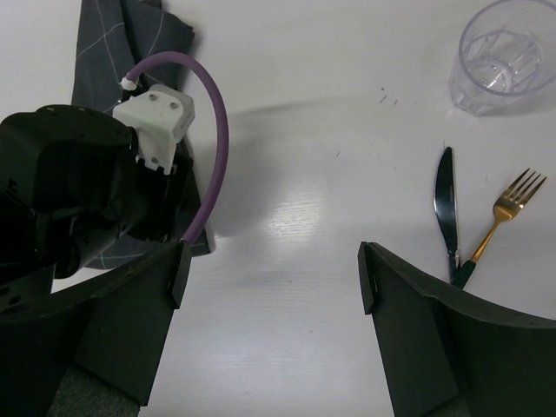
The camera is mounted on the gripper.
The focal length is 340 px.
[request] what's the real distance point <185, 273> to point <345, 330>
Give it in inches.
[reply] 11.2in
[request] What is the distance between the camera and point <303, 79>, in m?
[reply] 0.411m
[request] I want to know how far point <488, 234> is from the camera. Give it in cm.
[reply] 35.5cm
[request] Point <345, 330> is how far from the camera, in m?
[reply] 0.391m
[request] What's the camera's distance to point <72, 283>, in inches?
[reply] 18.7in
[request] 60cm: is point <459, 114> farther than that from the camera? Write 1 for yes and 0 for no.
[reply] 0
